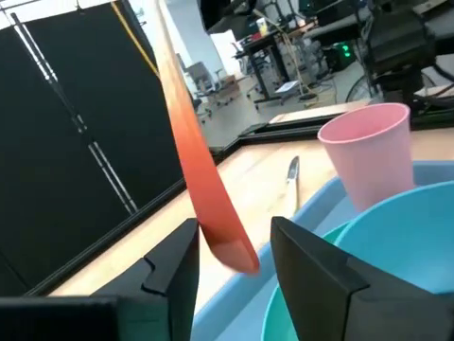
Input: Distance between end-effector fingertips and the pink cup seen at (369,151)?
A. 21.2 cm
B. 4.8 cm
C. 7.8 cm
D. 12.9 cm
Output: A.
